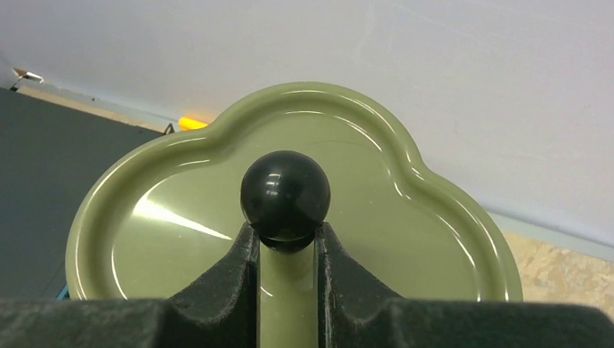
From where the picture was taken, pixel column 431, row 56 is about 14.7 in away.
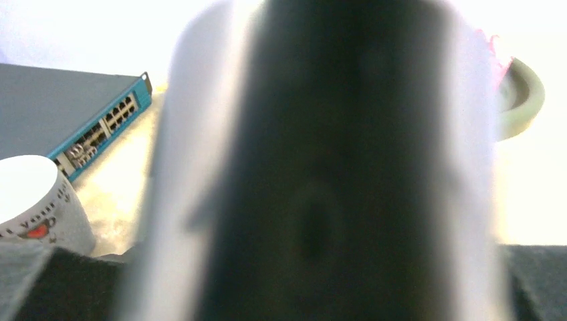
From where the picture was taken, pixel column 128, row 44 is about 18.4 in away.
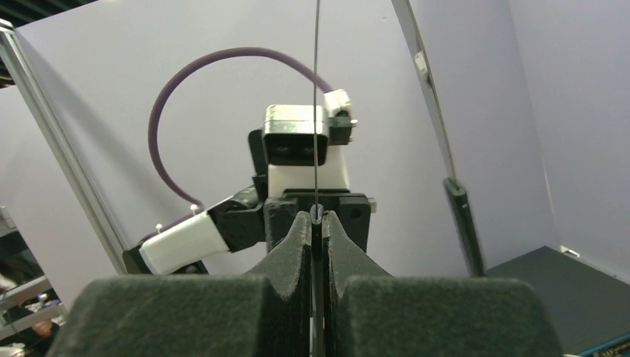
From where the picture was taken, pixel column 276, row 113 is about 9.2 in away.
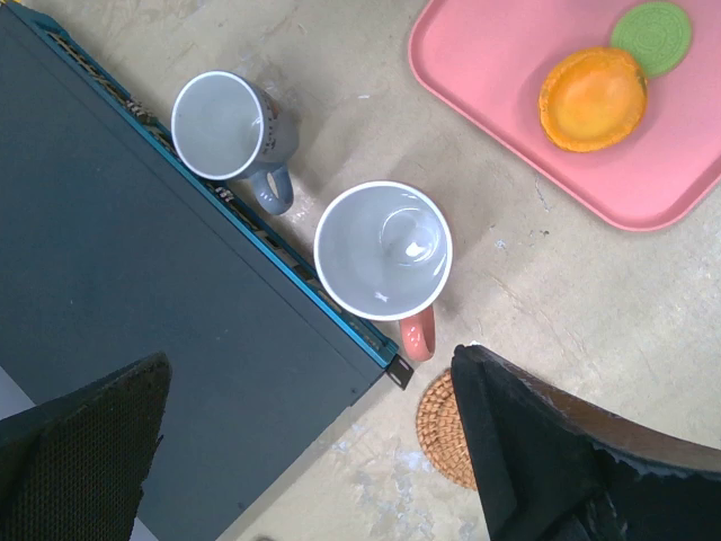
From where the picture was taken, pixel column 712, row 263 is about 12.8 in away.
